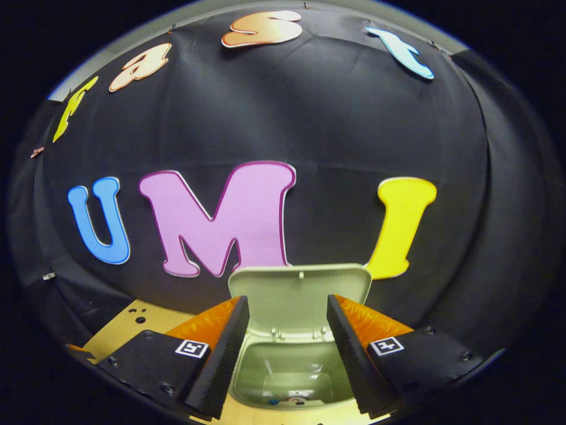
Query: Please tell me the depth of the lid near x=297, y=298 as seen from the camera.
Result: 0.232 m
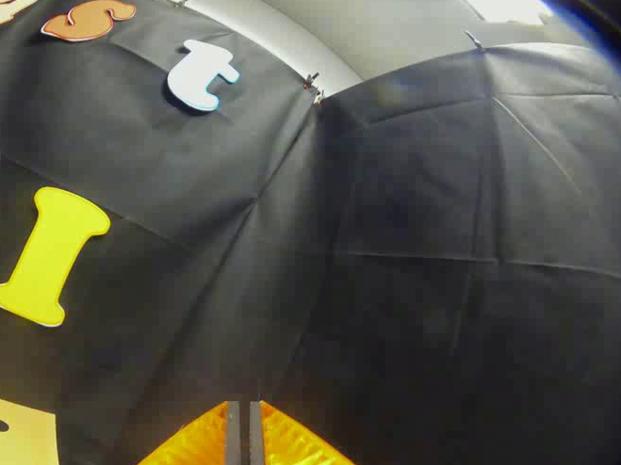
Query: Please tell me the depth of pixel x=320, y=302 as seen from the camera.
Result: 0.576 m
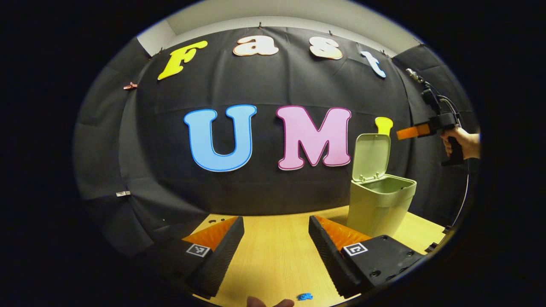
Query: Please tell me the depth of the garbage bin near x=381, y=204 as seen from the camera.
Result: 0.257 m
